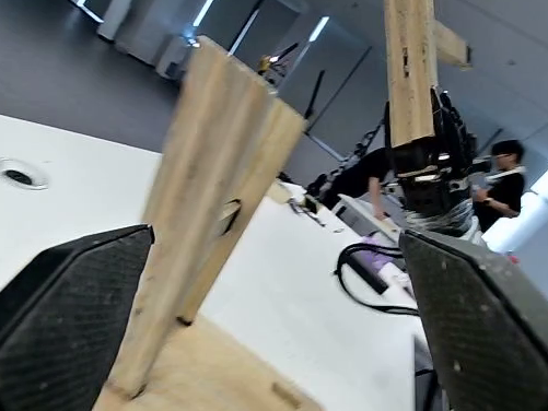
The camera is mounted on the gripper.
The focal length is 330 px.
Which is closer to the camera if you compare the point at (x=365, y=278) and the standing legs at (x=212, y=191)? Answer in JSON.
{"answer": "standing legs at (x=212, y=191)"}
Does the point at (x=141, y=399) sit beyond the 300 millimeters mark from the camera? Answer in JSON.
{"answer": false}
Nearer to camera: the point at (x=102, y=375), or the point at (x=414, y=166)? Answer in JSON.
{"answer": "point at (x=102, y=375)"}
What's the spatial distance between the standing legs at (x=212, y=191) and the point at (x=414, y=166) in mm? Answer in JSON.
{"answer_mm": 200}
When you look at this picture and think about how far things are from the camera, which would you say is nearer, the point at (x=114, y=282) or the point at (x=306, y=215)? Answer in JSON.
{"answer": "point at (x=114, y=282)"}
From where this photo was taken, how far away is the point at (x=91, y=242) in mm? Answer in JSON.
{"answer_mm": 75}
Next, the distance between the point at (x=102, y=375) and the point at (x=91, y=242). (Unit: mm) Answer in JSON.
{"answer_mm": 30}
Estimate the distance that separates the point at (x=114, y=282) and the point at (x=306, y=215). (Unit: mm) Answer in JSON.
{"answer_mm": 1142}
